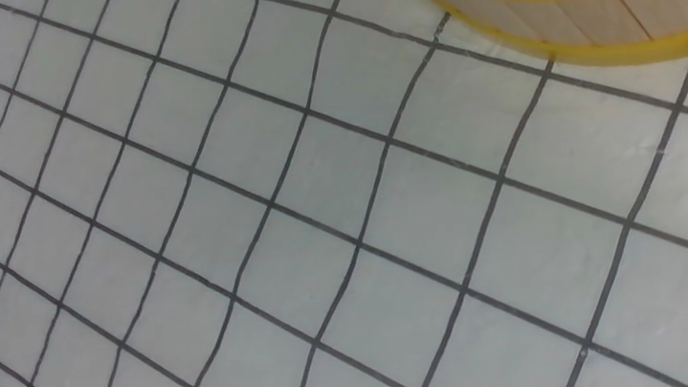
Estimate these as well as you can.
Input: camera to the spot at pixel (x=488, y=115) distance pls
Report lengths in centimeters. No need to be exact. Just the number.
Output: 30
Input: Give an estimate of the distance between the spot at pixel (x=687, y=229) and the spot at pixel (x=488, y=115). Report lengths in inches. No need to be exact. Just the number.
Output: 3
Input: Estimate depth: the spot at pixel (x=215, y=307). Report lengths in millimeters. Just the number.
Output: 362
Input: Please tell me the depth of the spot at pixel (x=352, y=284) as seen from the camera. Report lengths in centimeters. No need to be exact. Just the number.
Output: 32
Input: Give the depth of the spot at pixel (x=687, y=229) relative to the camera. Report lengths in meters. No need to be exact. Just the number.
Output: 0.25
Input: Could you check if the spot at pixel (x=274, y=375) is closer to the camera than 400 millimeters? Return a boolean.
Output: true
